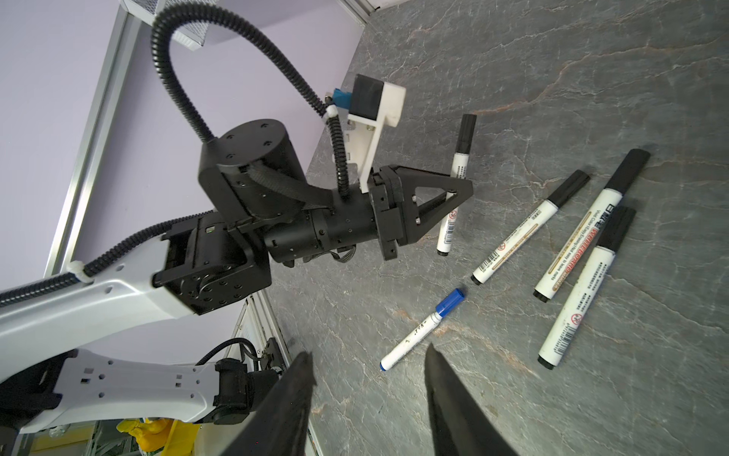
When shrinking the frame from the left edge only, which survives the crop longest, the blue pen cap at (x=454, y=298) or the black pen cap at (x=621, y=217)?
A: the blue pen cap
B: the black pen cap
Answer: B
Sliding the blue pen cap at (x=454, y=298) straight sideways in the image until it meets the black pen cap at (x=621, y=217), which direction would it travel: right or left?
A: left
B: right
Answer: B
